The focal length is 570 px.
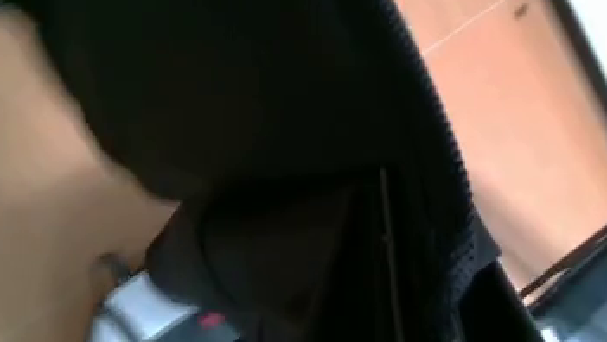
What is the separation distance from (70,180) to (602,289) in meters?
1.008

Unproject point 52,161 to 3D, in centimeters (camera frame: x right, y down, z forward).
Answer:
(-48.3, -1.6, 114.8)

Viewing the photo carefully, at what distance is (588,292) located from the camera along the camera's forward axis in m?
0.428

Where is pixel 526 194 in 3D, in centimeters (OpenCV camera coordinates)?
(60.8, 6.3, 149.0)

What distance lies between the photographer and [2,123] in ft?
3.702

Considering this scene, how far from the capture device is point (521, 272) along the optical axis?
1.475 m

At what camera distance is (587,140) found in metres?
1.565

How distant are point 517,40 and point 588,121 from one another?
1.067 feet

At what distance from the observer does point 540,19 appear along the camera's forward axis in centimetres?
154.0

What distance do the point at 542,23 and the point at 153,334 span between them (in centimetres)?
128.7

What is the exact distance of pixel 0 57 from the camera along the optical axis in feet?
3.728

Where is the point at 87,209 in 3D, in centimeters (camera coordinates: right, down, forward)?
(-42.6, 7.9, 116.1)

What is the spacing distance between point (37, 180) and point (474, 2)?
1.115 meters

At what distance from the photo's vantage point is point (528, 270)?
4.855 feet

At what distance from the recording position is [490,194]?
57.28 inches

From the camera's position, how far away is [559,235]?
1513 mm
